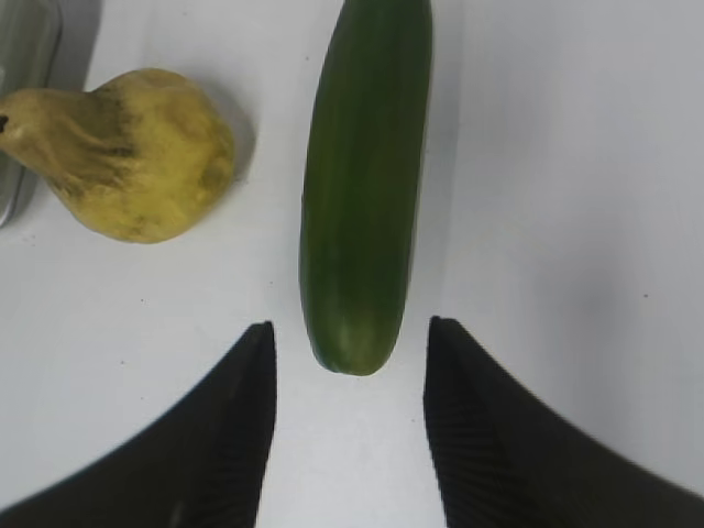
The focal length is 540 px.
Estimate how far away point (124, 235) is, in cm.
21.8
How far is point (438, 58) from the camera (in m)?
0.251
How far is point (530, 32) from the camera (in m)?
0.248
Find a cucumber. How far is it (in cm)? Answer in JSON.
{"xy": [362, 182], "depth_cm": 20.7}
